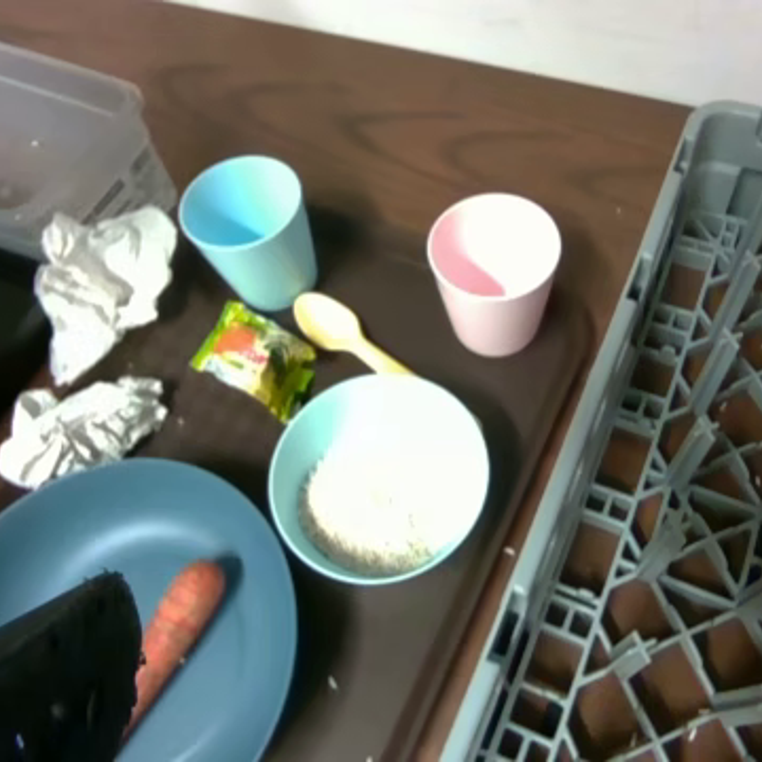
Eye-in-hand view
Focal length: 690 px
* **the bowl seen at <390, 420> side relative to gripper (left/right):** left
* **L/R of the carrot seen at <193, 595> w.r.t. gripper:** left
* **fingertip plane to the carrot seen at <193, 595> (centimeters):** 21
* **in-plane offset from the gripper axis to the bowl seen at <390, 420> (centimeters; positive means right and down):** [-4, 12]
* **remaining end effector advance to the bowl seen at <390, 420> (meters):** 0.29
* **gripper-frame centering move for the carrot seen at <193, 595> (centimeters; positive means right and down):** [-14, 19]
